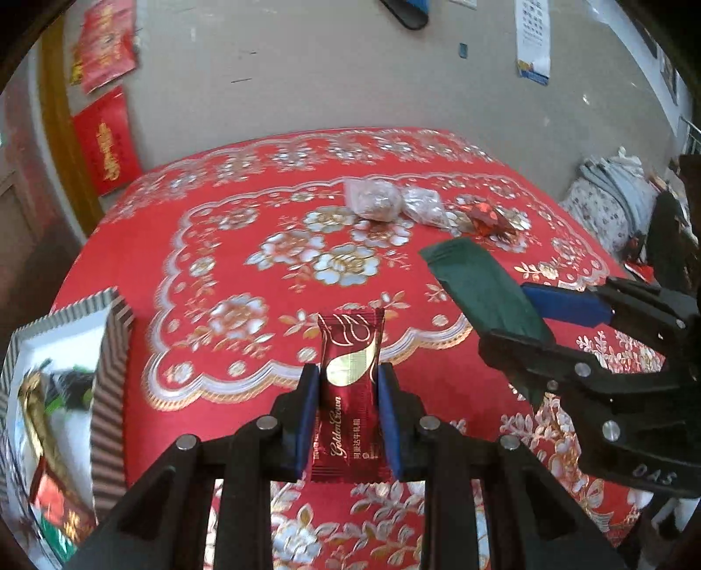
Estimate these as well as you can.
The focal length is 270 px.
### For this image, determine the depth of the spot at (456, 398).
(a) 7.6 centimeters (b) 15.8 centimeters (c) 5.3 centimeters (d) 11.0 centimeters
(b)

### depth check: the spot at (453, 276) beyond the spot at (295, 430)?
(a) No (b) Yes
(b)

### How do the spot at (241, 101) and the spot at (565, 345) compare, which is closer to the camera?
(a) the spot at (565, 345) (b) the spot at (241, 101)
(a)

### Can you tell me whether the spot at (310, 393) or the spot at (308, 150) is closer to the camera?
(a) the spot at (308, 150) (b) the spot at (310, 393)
(b)

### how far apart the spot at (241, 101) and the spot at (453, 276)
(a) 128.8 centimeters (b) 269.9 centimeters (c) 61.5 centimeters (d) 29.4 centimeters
(c)

